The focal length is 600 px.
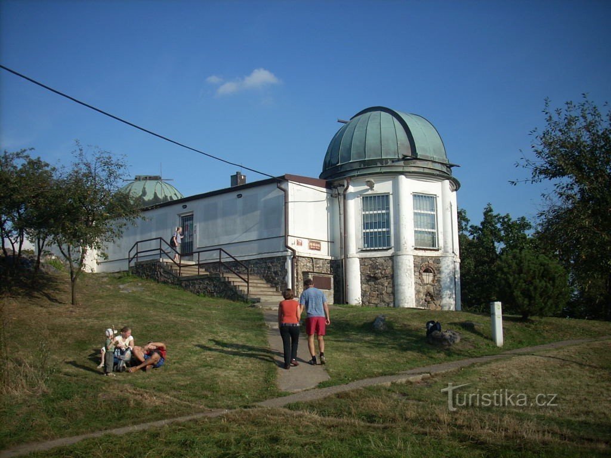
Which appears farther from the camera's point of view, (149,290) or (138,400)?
(149,290)

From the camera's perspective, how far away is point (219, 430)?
24.6 ft

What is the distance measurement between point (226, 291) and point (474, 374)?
11613 mm

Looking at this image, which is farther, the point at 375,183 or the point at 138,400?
the point at 375,183

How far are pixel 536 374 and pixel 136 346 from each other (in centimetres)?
755

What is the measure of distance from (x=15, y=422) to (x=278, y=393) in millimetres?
3853

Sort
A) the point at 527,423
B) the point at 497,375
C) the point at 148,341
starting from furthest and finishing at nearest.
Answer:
1. the point at 148,341
2. the point at 497,375
3. the point at 527,423

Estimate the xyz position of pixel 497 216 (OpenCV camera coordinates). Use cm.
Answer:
(1013, -68, 3173)

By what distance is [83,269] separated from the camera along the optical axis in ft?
86.2

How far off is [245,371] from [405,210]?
1353 centimetres

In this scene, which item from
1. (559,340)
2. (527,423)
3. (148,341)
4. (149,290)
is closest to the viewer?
(527,423)

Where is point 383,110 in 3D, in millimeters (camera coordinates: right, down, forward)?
(3363, -5116, 26031)

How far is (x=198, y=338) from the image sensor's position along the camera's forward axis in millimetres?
13703

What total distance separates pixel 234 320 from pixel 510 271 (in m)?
7.85

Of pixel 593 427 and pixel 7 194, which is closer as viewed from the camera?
pixel 593 427

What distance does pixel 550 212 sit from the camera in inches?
512

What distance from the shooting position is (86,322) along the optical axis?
14.3m

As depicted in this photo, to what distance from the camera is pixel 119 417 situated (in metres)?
8.52

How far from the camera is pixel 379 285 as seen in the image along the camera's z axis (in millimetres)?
23312

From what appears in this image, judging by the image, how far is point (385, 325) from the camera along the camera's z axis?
16.0 m

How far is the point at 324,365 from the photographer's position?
39.0ft

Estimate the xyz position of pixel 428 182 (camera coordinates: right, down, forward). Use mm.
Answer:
(4964, -1887, 24281)

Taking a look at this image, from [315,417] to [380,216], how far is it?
646 inches
